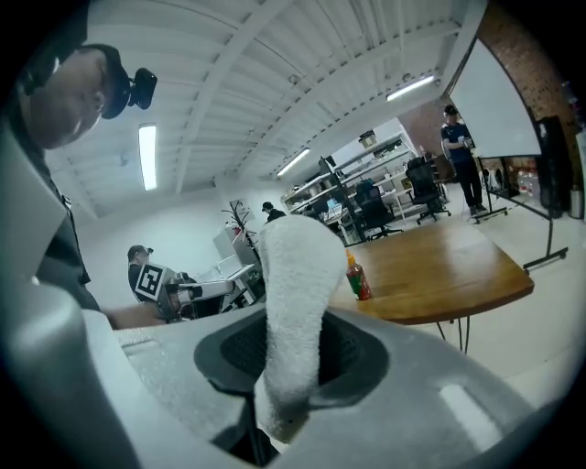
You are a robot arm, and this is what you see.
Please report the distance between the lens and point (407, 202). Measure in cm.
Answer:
328
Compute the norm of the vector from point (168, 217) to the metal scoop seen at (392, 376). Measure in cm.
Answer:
not in view
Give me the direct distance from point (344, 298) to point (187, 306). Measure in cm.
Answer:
46
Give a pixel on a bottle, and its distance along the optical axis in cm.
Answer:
(359, 278), 38 cm
